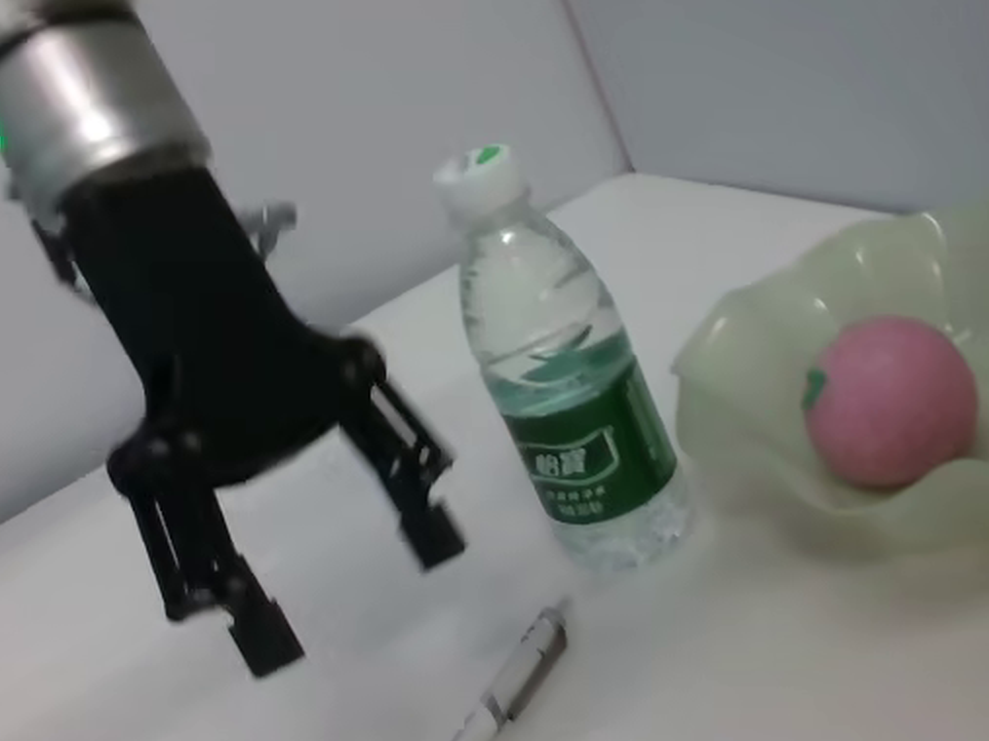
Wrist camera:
Query: What's the minimum gripper opening that fits around the bottle? I need it in centimetres. Roughly is fine.
Result: Roughly 6 cm.
Query: Please estimate the real-world length of the bottle, taking its longest visible dimension. I need it in centimetres. Roughly is fine.
Result: I'd guess 18 cm.
Query: How far apart, point to point, are the bottle at [549, 342] and the pen at [545, 640]? I need it in centimetres. Roughly is fine.
Result: The distance is about 11 cm.
Query: Could you estimate how far the bottle is from the camera? I need it in centimetres. Roughly is fine.
Result: Looks like 44 cm.
